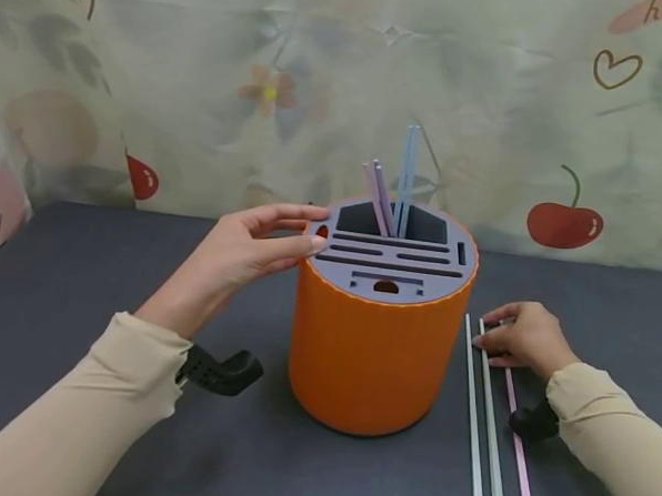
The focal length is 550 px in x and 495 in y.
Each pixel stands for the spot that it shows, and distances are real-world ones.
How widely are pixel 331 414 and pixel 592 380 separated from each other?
0.236 metres

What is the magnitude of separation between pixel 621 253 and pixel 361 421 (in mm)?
479

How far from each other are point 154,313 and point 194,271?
0.137ft

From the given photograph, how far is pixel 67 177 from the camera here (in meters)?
0.821

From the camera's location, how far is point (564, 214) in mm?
728

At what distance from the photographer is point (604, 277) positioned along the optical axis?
769 millimetres

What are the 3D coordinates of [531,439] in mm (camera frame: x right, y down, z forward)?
(195, 206, 548)

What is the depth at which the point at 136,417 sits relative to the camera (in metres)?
0.394

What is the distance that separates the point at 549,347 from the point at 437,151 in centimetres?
30.7

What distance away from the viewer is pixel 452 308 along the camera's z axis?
43.6 centimetres

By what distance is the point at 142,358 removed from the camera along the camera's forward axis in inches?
15.22

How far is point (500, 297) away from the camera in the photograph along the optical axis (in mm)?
736

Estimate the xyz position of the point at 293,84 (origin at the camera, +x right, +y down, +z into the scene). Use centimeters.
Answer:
(-4.5, -22.0, 65.6)

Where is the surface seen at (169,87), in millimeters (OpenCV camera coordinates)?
(-192, -213, 653)

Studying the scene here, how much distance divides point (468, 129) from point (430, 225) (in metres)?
0.226

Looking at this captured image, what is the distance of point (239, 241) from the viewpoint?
17.04 inches

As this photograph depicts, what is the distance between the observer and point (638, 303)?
732 mm

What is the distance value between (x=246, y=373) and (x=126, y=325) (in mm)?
97
